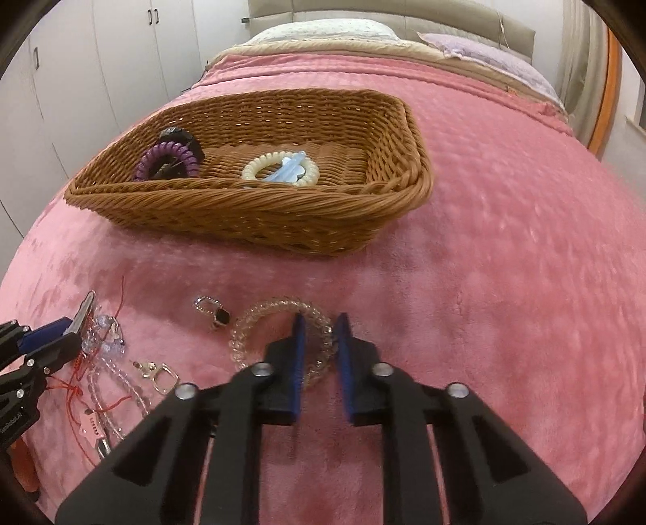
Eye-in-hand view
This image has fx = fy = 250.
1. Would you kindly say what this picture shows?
It shows a gripper reaching towards a clear beaded bracelet on a pink bed cover, with a woven basket and other small jewellery nearby.
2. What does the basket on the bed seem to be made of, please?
Woven wicker or a similar material
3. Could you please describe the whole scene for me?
A bed with a fluffy pink cover fills most of the view, with pillows and a padded headboard at the far end and white cupboards to the left. A woven basket holding a few coiled bands sits on the bed, and a beaded bracelet, other small jewellery and red thread lie nearby. Dark gripper jaws reach in from the bottom, and part of another gripper is visible at the left.
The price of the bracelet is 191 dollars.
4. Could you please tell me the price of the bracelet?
The bracelet's price is 191 dollars.
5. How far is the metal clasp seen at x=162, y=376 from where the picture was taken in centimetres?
about 10.2 cm
